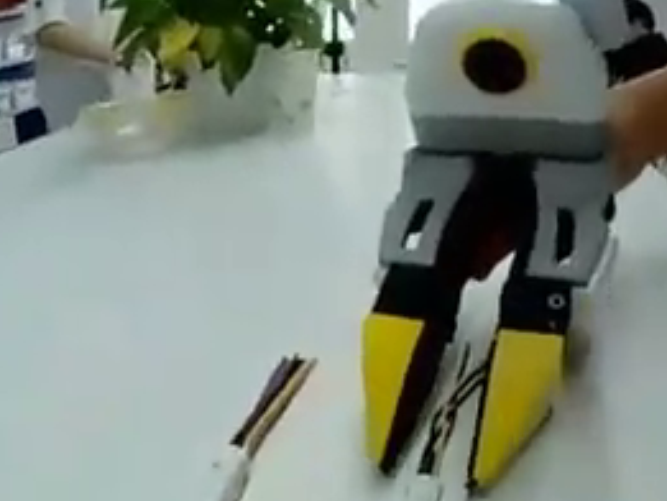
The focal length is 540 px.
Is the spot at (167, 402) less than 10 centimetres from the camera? no
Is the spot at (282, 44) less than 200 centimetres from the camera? yes
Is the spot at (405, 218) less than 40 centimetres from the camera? yes
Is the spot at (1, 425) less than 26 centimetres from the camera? yes
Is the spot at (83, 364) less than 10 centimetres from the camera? no
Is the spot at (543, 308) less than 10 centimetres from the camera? no
